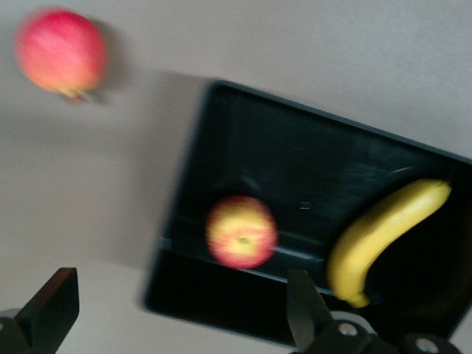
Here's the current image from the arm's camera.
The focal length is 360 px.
When the banana is pulled away from the apple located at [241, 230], which side of the banana goes first, right or left? Return JSON.
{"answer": "right"}
Explaining to a person looking back at the camera: is the banana on their left or right relative to the apple? Return JSON.
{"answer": "left"}
